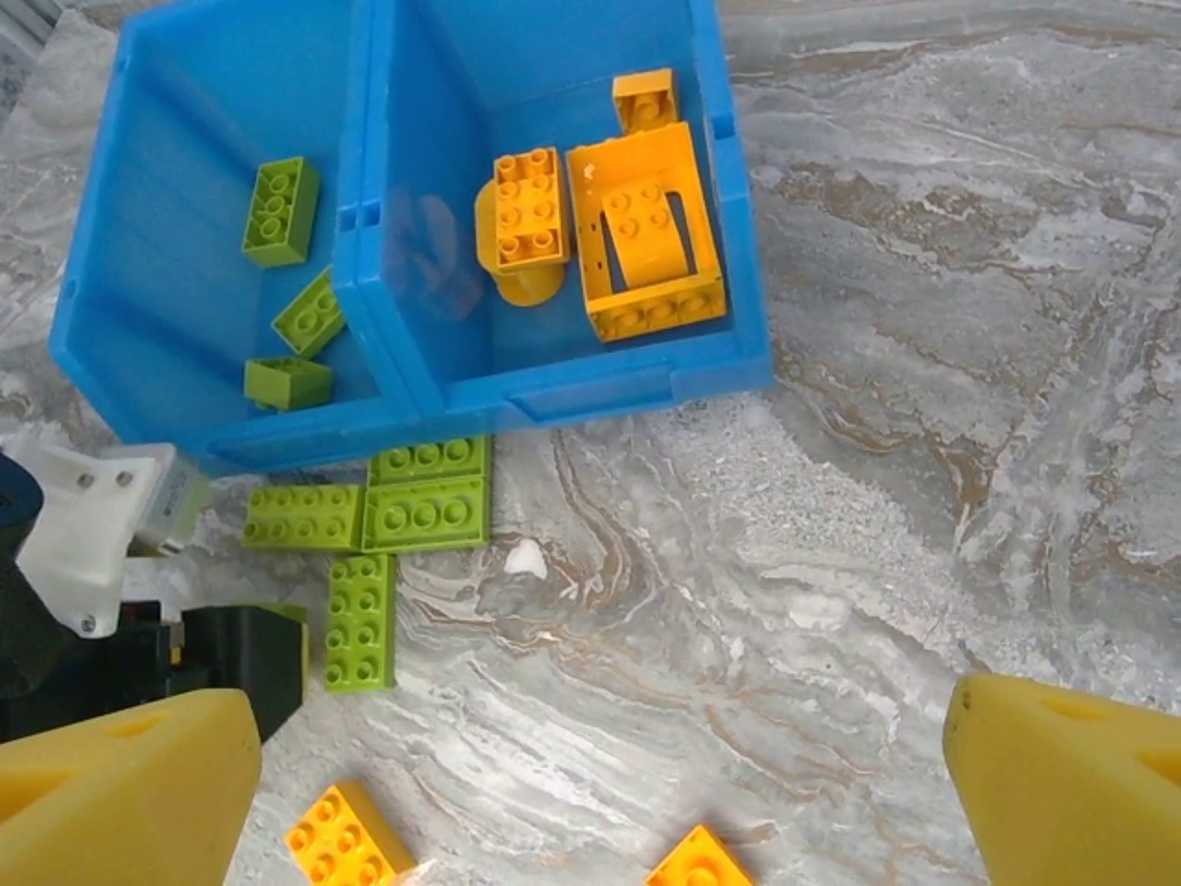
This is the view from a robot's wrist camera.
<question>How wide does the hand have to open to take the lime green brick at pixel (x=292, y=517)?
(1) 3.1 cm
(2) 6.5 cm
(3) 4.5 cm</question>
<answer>1</answer>
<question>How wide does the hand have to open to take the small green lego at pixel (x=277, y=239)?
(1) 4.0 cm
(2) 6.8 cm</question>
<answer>1</answer>
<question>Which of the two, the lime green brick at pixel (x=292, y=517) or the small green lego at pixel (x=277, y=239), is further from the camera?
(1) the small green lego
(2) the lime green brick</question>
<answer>1</answer>
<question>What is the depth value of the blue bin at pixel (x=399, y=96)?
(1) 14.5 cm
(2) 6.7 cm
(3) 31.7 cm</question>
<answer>3</answer>
